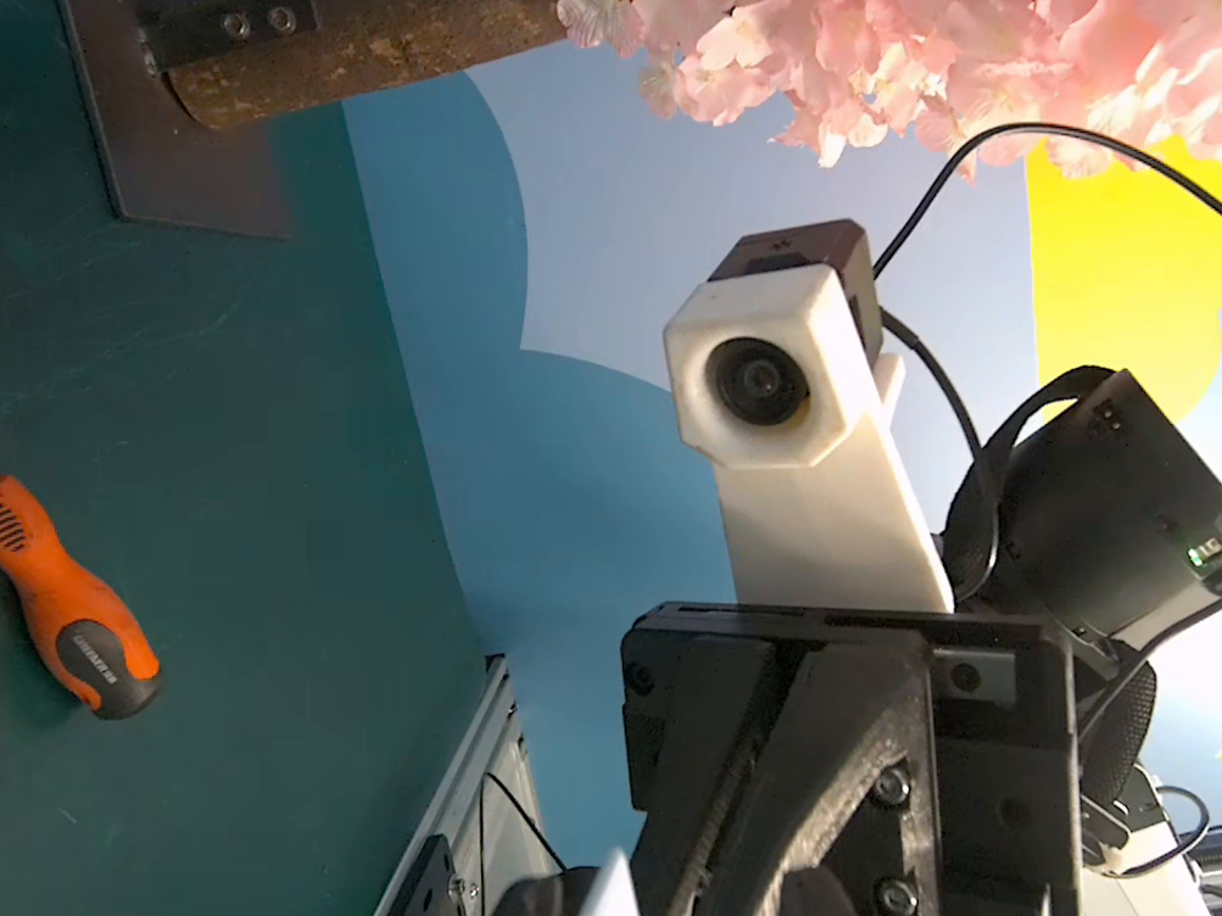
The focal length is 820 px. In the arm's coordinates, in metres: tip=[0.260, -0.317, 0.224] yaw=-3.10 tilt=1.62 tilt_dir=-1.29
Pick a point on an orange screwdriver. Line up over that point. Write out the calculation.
Orange screwdriver: pixel (90, 643)
Where the gripper would land: left of the image
Gap right in the image ≈ 0.010 m
Gap up in the image ≈ 0.152 m
Image right, in the arm's axes = (cos(yaw), sin(yaw)) = (cos(-3.10), sin(-3.10)) = (-0.999, -0.042)
Image up, in the arm's axes = (-sin(yaw), cos(yaw)) = (0.042, -0.999)
Move = gap right × image right + gap up × image up = 0.010 × (-0.999, -0.042) + 0.152 × (0.042, -0.999) = (-0.004, -0.152) m
New position = tip + move = (0.260, -0.317) + (-0.004, -0.152) = (0.256, -0.469) m
Distance to move = √((-0.004)² + (-0.152)²) = 0.152 m
Lined up before moving (within 0.02 m)? 0.152 ≥ 0.02, so no
